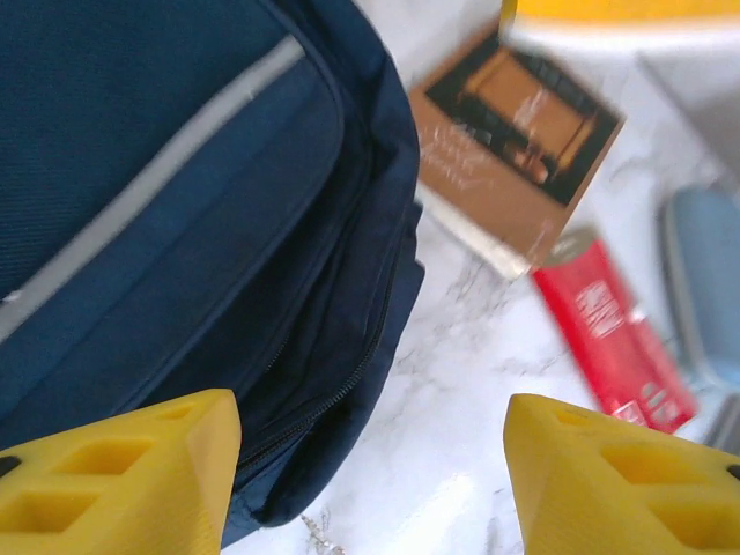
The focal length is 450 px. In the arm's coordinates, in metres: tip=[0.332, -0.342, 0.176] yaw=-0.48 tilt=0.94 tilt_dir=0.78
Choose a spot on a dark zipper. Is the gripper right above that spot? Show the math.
Dark zipper: at (268, 448)
Spot straight below the gripper: (282, 428)
Offset right in the image ≈ -0.004 m
Offset up in the image ≈ -0.008 m
Image right, in the arm's axes = (cos(yaw), sin(yaw)) = (cos(-0.48), sin(-0.48)) = (0.887, -0.462)
Image up, in the arm's axes = (-sin(yaw), cos(yaw)) = (0.462, 0.887)
Move = offset right * image right + offset up * image up = -0.004 * (0.887, -0.462) + (-0.008) * (0.462, 0.887) = (-0.007, -0.005) m
Goal = tip + move = (0.332, -0.342) + (-0.007, -0.005) = (0.325, -0.347) m
Length of the move = sqrt((-0.007)^2 + (-0.005)^2) = 0.009 m
Lined up (within 0.02 m)? 0.009 < 0.02, so yes
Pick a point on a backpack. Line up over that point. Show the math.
Backpack: at (209, 156)
Spot straight below the gripper: (282, 428)
Offset right in the image ≈ -0.042 m
Offset up in the image ≈ 0.110 m
Image right, in the arm's axes = (cos(yaw), sin(yaw)) = (cos(-0.48), sin(-0.48)) = (0.887, -0.462)
Image up, in the arm's axes = (-sin(yaw), cos(yaw)) = (0.462, 0.887)
Move = offset right * image right + offset up * image up = -0.042 * (0.887, -0.462) + 0.110 * (0.462, 0.887) = (0.014, 0.117) m
Goal = tip + move = (0.332, -0.342) + (0.014, 0.117) = (0.346, -0.225) m
Length of the move = sqrt(0.014^2 + 0.117^2) = 0.118 m
Lined up before moving (within 0.02 m)? 0.118 >= 0.02, so no
